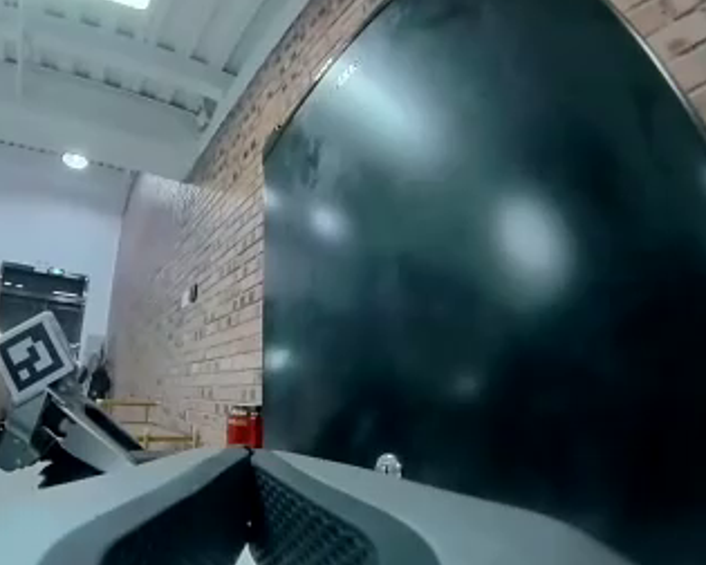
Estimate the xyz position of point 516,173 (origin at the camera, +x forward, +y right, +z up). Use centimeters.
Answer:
(18.3, 9.2, 5.8)

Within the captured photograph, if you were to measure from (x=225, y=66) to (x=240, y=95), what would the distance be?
525 mm

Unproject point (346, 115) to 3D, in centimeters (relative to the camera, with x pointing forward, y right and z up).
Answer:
(30.3, -0.1, 15.6)

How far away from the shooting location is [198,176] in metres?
2.016

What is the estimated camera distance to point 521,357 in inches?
6.63

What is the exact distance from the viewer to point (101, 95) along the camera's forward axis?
171.4 centimetres

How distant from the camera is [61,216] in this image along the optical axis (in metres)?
3.878

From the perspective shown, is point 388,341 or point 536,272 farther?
point 388,341

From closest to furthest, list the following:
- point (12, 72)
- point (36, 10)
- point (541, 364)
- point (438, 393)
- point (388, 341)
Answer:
point (541, 364) < point (438, 393) < point (388, 341) < point (36, 10) < point (12, 72)

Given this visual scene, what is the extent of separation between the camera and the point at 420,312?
22.0 cm

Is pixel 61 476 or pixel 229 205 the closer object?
pixel 61 476

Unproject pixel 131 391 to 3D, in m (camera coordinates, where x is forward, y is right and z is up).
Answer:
(2.621, -2.023, -1.054)

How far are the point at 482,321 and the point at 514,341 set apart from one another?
0.068ft

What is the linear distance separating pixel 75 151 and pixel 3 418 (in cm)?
254.7

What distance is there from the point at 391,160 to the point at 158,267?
2760 millimetres

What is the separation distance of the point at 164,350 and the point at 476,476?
2265mm

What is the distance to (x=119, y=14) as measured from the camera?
4.423 feet

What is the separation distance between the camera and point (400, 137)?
25.1cm

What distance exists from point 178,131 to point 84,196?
366.2cm

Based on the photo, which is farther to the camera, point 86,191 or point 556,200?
point 86,191

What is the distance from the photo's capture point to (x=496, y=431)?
169 millimetres

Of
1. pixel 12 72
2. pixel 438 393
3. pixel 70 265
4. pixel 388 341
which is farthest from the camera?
pixel 70 265

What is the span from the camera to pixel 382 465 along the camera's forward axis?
214 mm
